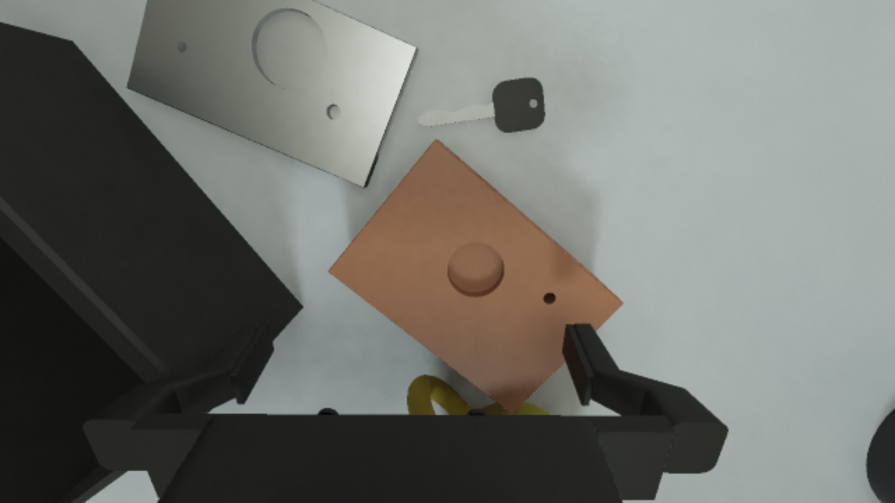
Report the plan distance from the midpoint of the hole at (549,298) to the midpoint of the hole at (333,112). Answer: 11.5 cm
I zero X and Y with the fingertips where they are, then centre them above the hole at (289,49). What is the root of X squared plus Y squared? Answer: 11.7 cm
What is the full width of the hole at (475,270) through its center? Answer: 2.2 cm
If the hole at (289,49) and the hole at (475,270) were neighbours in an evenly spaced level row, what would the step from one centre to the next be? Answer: 11.5 cm
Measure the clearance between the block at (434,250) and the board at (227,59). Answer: 1.2 cm
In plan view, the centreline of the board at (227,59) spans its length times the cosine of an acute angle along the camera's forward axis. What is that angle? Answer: 69 degrees
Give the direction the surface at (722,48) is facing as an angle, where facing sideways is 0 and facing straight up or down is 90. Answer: 90 degrees
